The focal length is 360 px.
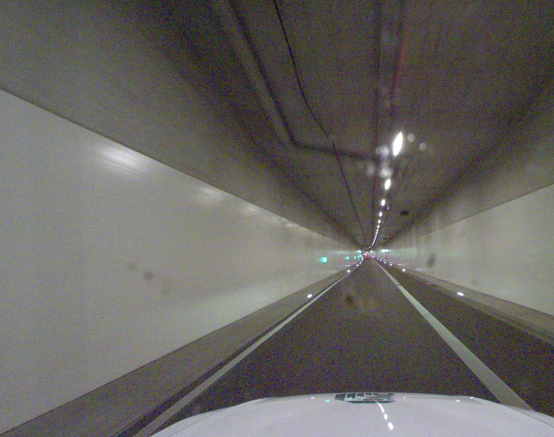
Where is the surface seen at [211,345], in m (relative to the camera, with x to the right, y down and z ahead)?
(-1.07, 2.18, 6.53)

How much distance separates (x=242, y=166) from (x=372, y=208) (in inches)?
678

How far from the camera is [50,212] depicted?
4.37 metres

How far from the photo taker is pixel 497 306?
9055 millimetres

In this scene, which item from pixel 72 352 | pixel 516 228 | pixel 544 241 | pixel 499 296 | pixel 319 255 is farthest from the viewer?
pixel 319 255

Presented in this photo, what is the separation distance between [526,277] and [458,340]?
4510 mm

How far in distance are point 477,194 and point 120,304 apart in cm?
1228

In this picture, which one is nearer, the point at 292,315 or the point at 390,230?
the point at 292,315

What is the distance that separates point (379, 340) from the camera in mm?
6180

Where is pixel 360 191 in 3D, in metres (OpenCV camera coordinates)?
(4.47, -1.43, 19.12)

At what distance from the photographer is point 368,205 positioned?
23950 millimetres

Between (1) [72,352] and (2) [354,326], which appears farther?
(2) [354,326]

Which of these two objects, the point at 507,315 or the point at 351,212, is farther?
the point at 351,212

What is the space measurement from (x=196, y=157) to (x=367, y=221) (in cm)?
2869

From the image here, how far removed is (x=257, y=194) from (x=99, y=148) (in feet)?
20.7

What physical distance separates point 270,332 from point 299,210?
34.5 ft

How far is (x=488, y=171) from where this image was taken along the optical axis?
11516 millimetres

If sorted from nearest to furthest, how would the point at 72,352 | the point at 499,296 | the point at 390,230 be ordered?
the point at 72,352
the point at 499,296
the point at 390,230

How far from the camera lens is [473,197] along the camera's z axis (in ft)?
43.7

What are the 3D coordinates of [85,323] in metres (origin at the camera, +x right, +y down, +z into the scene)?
(-2.11, 1.20, 4.65)

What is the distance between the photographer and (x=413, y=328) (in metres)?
7.08

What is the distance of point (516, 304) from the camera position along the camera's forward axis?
911cm

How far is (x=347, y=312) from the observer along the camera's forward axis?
945 centimetres
